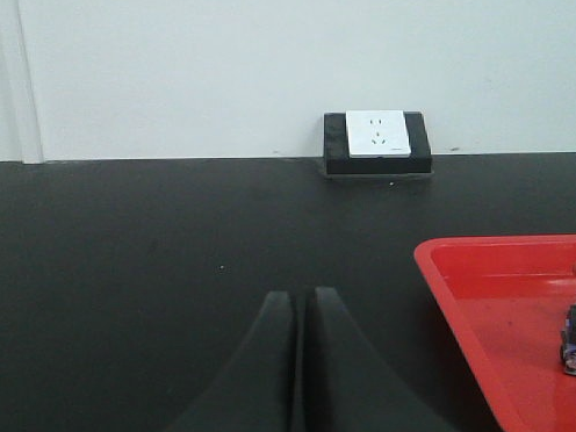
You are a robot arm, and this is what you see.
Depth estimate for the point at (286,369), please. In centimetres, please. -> 8.8cm from the camera.
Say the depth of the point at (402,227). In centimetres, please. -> Around 63.1cm.
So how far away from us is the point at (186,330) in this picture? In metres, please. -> Somewhere near 0.459m.
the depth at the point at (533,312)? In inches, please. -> Around 18.2in.
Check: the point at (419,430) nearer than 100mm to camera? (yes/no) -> yes
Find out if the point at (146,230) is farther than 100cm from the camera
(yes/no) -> no
